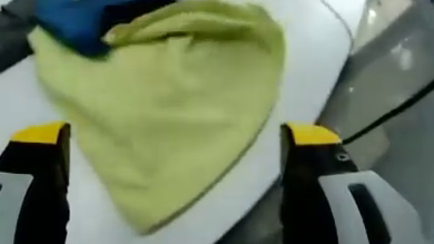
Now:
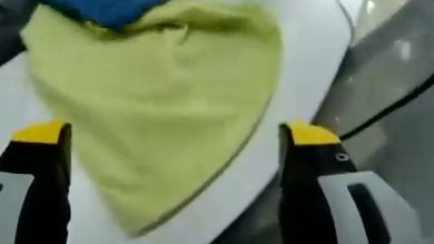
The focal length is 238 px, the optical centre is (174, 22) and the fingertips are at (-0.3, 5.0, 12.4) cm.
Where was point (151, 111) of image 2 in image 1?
[158, 115]
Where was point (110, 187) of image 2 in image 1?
[118, 188]
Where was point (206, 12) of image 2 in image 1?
[211, 20]
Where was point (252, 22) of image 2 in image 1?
[255, 29]
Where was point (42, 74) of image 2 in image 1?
[49, 77]
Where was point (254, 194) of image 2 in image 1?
[257, 195]
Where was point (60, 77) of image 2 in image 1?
[67, 80]
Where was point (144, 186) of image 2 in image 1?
[150, 187]
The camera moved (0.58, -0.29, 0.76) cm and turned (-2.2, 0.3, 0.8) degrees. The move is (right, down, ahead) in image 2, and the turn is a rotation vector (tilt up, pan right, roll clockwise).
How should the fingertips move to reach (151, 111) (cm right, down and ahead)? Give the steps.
Same point in image 1: (158, 115)
Lens distortion: small
Without the rotation = (158, 115) rotated by (2.2, -0.3, -0.8) degrees = (158, 105)
Shift in x = 158 − 151 = 7 px, too small to triangulate
Depth by eye ≈ 21.0 cm
Right of the camera ≈ -2.1 cm
Down from the camera ≈ 8.3 cm
From the fingertips = (right, down, depth) − fingertips = (-2.1, 8.3, 21.0) − (-0.3, 5.0, 12.4) = (-1.8, 3.3, 8.6) cm
If I closed now, would that point be between the fingertips? no
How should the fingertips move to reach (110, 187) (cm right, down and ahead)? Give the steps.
Same point in image 1: (118, 188)
Lens distortion: too large to triangulate
Depth by eye ≈ 15.2 cm
Right of the camera ≈ -5.1 cm
Down from the camera ≈ 13.2 cm
From the fingertips = (right, down, depth) − fingertips = (-5.1, 13.2, 15.2) − (-0.3, 5.0, 12.4) = (-4.8, 8.2, 2.8) cm
If I closed now, would that point be between the fingertips? no
